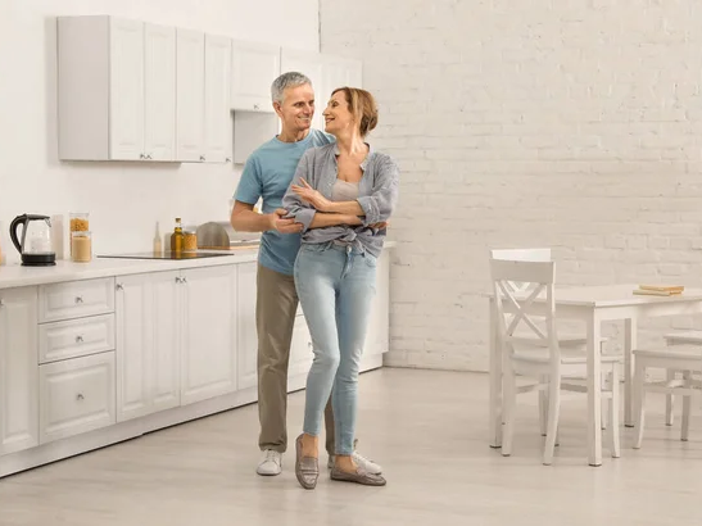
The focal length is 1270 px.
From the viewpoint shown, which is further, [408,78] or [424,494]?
[408,78]

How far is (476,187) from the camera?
8.13 m

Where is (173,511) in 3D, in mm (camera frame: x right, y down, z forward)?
(-649, 911, 4672)

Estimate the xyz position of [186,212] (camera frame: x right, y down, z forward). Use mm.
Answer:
(-940, -290, 7292)

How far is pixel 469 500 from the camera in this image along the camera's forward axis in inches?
190

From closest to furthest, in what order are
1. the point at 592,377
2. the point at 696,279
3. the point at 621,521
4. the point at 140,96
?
the point at 621,521 → the point at 592,377 → the point at 140,96 → the point at 696,279

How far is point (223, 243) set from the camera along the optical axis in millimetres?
7172

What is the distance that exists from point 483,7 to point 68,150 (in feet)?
10.0

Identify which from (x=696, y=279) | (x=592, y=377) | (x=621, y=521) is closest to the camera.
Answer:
(x=621, y=521)

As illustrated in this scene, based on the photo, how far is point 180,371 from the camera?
247 inches

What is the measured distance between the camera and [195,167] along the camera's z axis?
7.36m

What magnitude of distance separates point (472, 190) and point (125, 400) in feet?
10.2

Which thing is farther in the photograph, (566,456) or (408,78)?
(408,78)

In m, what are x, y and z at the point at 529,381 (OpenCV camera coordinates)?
(1.06, 0.70, 7.55)

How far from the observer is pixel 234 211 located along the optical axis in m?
5.09

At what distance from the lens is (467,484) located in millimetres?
5102

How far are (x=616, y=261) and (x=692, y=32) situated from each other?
1.42m

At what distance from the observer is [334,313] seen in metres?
4.86

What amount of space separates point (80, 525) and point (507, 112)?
14.5 ft

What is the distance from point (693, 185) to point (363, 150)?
127 inches

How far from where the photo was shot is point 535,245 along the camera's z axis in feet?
26.0

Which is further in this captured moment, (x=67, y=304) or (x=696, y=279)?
(x=696, y=279)

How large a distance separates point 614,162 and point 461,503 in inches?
137
